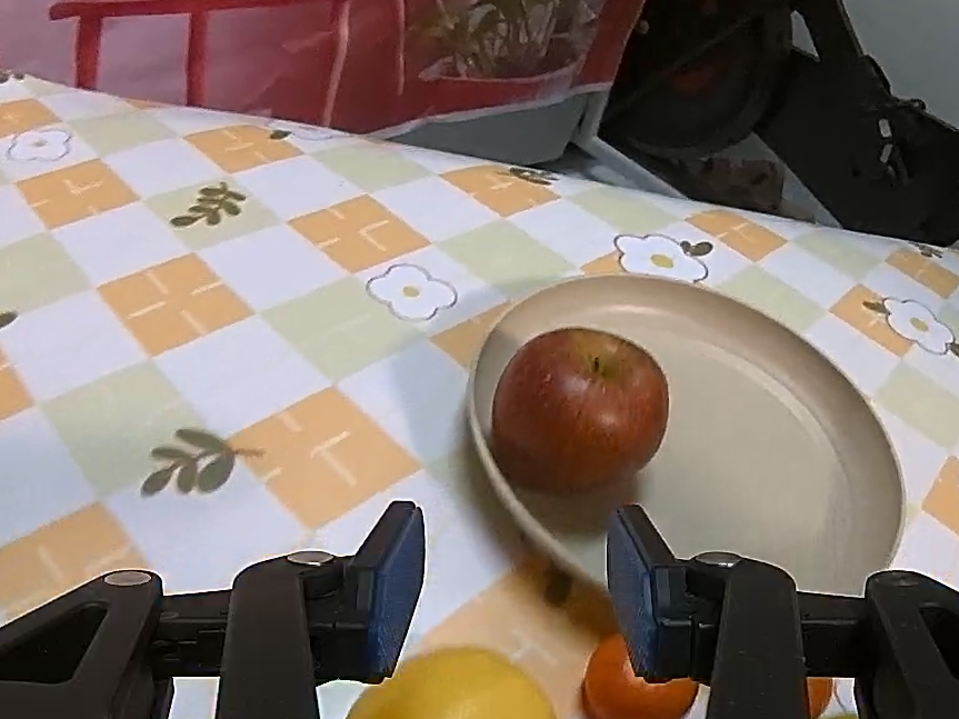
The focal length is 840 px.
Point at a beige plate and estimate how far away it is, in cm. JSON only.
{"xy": [778, 466], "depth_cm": 35.9}
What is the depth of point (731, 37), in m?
1.311
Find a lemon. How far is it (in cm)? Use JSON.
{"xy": [450, 701], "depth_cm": 19.9}
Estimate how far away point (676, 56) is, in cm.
139.3
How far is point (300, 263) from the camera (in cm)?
39.9
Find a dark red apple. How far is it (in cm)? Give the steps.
Position in the image: (580, 410)
Endpoints: (492, 410), (668, 410)
Span in pixels = 668 - 492 = 176 px
Actual span ≈ 6.5 cm
Depth = focal length · actual span / span in pixels = 840 · 6.5 / 176 = 31.0 cm
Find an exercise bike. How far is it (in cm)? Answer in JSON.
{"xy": [716, 69], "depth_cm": 136.0}
